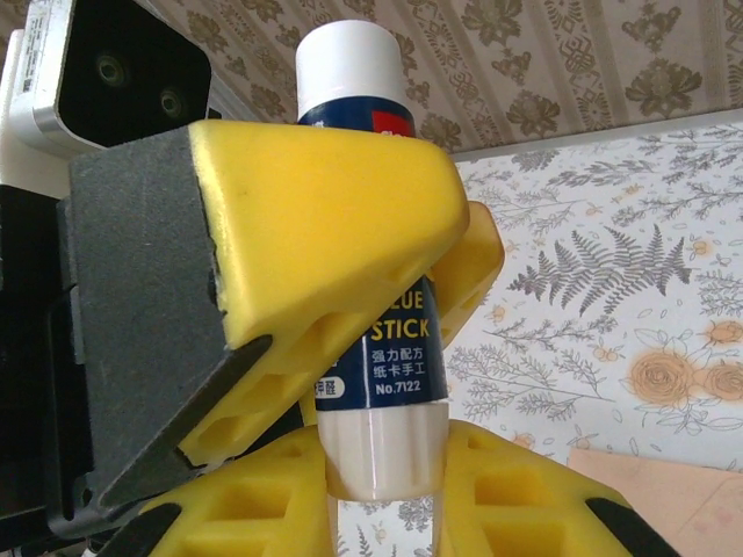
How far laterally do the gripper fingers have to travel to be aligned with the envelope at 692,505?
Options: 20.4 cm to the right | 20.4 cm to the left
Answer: 20.4 cm to the right
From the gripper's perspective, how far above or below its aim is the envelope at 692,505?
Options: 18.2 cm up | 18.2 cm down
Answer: 18.2 cm down
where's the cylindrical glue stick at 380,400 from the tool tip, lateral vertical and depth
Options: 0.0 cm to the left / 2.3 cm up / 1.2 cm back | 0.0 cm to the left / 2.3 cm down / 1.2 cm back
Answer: 0.0 cm to the left / 2.3 cm up / 1.2 cm back
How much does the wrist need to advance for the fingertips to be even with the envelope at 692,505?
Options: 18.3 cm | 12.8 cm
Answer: 12.8 cm
